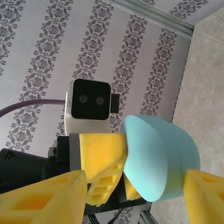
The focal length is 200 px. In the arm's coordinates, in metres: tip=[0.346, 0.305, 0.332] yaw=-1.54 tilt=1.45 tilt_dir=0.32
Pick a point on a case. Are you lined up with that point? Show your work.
Case: pixel (162, 158)
Going straight down, the gripper lands at: (157, 183)
Gap right in the picture ≈ 0.009 m
Gap up in the picture ≈ 0.009 m
Picture right, in the arm's axes = (cos(yaw), sin(yaw)) = (cos(-1.54), sin(-1.54)) = (0.031, -1.000)
Picture up, in the arm's axes = (-sin(yaw), cos(yaw)) = (1.000, 0.031)
Move = gap right · picture right + gap up · picture up = 0.009 · (0.031, -1.000) + 0.009 · (1.000, 0.031) = (0.009, -0.009) m
Target = tip + move = (0.346, 0.305) + (0.009, -0.009) = (0.355, 0.296) m
Length of the move = √(0.009² + (-0.009)²) = 0.013 m
Lined up (within 0.02 m)? 0.013 < 0.02, so yes
